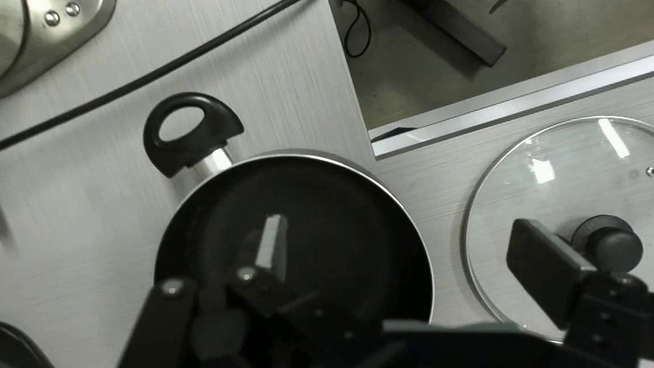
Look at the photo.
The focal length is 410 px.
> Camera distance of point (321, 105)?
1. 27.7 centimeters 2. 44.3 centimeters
2
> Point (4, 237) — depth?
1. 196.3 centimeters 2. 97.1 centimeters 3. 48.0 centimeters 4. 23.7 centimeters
3
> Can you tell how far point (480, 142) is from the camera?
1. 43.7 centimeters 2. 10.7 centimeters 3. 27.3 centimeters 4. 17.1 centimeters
1
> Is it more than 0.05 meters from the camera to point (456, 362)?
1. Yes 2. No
1
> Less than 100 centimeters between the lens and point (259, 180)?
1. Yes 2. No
1
